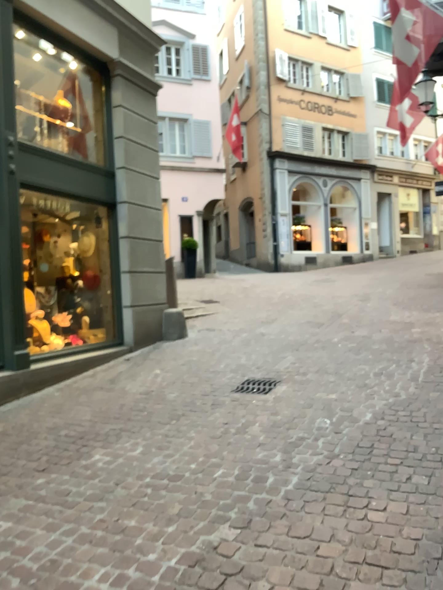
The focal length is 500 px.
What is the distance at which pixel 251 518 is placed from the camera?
7.82ft

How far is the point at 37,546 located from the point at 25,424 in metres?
1.92

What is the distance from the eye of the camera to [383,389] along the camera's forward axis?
4.20m

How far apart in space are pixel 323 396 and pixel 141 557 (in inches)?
92.8

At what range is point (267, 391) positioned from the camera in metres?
4.45

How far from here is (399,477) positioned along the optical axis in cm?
266

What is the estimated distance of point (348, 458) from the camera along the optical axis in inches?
116

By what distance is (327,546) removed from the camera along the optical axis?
83.1 inches

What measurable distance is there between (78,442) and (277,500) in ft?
5.55

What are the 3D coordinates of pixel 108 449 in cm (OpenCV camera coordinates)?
(-77, 111, 343)

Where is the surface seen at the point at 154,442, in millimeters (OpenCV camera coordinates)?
(-463, 1081, 3490)

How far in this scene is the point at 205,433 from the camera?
3592 millimetres

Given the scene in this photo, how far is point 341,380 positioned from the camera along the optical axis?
4570 millimetres

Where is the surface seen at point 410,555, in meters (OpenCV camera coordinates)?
(0.77, 1.08, 2.01)

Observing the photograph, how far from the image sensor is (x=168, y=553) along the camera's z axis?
2178 millimetres
